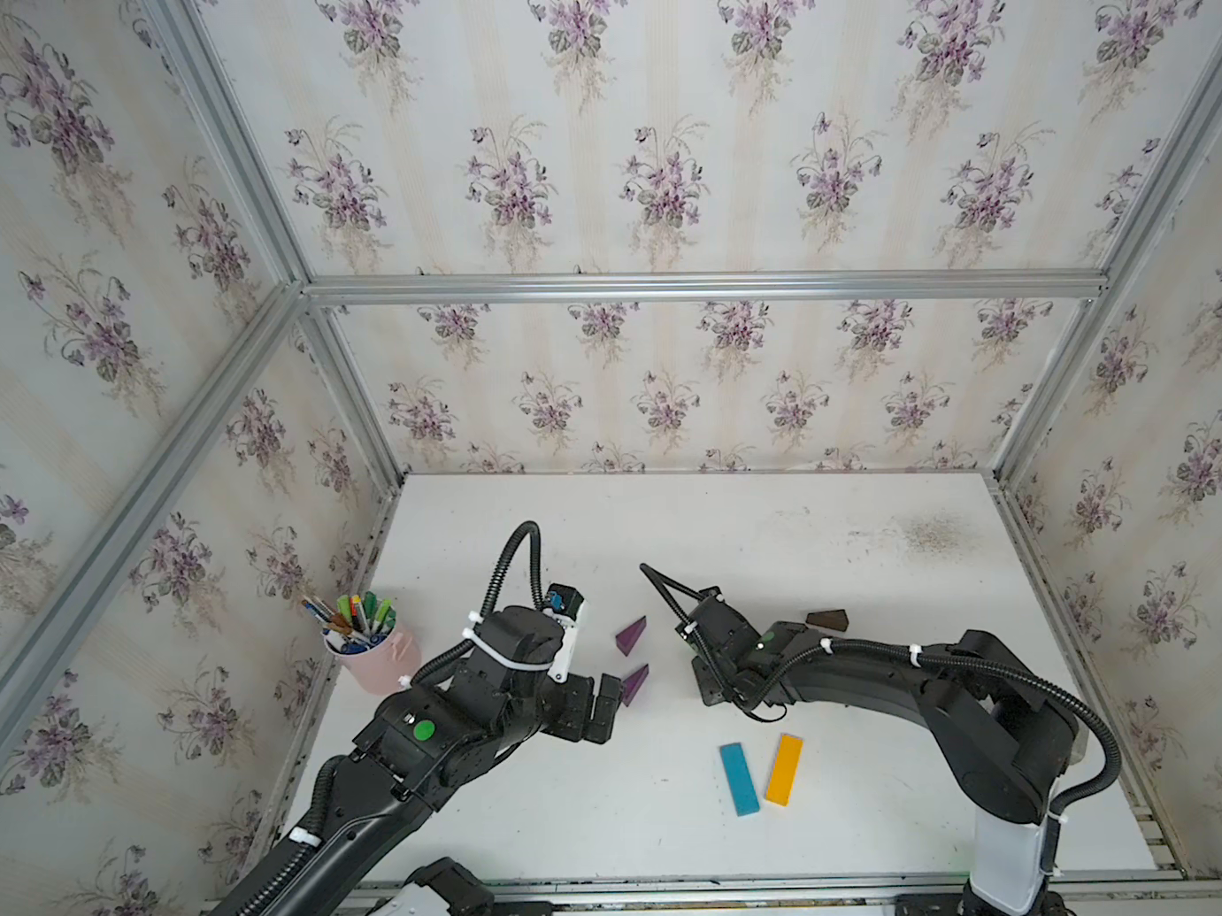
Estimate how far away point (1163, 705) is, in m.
0.911
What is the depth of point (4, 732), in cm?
51.2
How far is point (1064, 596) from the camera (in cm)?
111.6
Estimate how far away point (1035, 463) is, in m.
1.207
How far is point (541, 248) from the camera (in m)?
0.944
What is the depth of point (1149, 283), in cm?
91.9
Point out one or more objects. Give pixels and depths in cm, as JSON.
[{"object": "colourful pens bundle", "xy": [361, 623], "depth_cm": 89.9}, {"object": "yellow long block", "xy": [783, 772], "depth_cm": 86.9}, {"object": "teal long block", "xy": [733, 758], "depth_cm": 86.7}]
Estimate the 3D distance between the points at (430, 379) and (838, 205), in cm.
70.7
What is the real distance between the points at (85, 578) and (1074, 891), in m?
1.108
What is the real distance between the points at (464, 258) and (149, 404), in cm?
44.4
